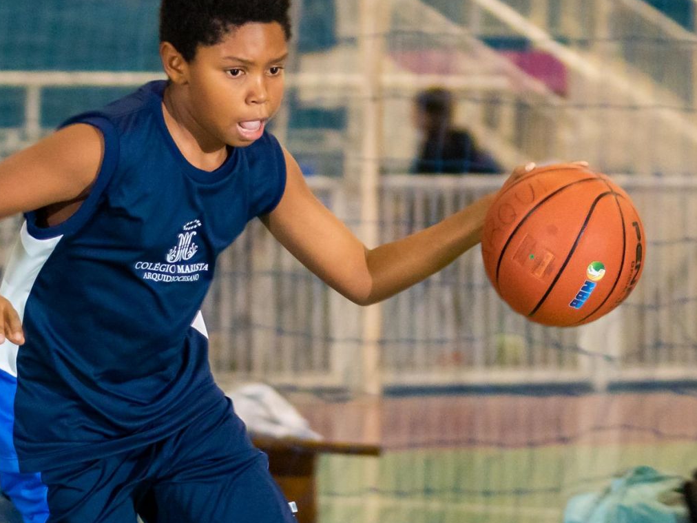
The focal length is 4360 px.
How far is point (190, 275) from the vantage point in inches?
296

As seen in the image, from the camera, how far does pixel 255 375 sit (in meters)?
20.2

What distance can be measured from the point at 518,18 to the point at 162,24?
55.2 feet

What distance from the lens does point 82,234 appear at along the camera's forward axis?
24.5 feet

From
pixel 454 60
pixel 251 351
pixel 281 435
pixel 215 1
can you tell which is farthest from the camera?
pixel 454 60

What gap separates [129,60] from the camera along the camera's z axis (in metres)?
25.3

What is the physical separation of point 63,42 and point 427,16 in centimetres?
351

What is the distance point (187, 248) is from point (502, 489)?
9462 millimetres

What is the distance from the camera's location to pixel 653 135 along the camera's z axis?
2703 centimetres

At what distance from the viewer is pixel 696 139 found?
86.0 feet

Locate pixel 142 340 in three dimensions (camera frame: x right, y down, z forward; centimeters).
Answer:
(-36, 14, 753)

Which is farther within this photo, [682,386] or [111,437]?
[682,386]

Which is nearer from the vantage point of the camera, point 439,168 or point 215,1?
point 215,1

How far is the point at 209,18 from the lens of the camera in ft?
23.6

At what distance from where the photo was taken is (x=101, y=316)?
754 centimetres

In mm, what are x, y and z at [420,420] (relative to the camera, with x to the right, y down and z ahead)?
(353, 781, 21426)

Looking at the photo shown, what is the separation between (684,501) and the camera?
11.1 metres

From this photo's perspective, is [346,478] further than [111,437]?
Yes

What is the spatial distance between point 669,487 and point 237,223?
13.4 ft

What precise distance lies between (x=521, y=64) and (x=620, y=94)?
36.7 inches

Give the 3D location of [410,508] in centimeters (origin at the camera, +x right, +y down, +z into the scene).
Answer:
(23, 91, 1611)

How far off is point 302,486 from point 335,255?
19.4 feet

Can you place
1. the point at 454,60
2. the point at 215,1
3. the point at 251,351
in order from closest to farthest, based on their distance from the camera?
the point at 215,1 → the point at 251,351 → the point at 454,60
